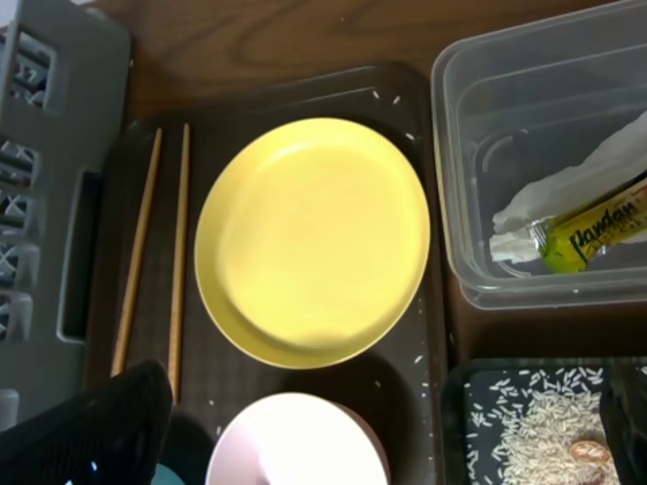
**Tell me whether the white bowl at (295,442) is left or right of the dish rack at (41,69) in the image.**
right

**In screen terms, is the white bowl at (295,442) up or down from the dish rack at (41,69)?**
down

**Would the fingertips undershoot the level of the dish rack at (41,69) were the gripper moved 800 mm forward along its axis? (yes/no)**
no

